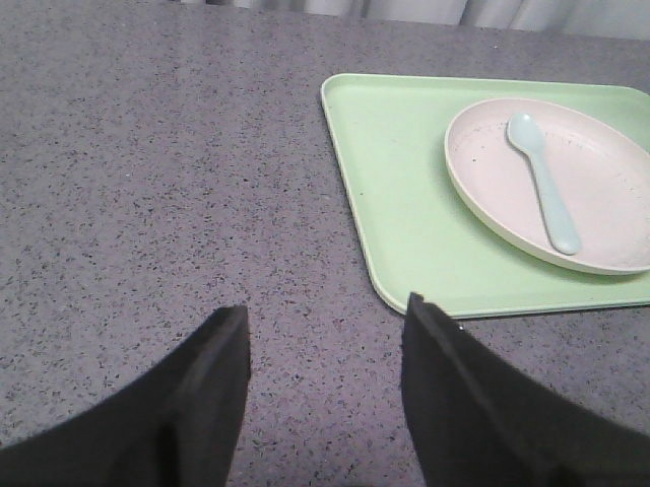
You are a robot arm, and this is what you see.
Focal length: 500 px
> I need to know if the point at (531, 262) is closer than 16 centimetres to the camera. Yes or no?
no
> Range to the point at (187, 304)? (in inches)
11.8 inches
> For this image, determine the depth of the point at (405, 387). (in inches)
4.6 inches
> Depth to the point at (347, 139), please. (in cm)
42.9 centimetres
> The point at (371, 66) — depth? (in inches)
20.5 inches
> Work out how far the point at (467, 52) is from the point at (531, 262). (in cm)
30.7 centimetres
